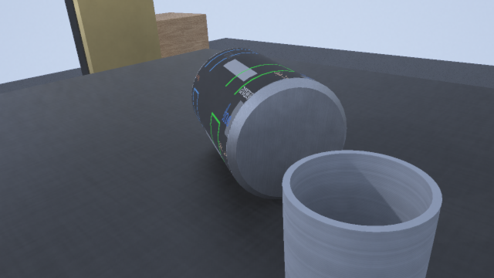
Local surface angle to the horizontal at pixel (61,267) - 0°
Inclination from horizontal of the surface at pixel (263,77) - 15°
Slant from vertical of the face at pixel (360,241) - 0°
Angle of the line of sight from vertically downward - 66°
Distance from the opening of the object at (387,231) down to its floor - 1.9 inches
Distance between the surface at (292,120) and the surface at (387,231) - 3.8 inches
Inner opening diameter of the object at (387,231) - 2.0 inches
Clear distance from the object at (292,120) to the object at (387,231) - 1.6 inches
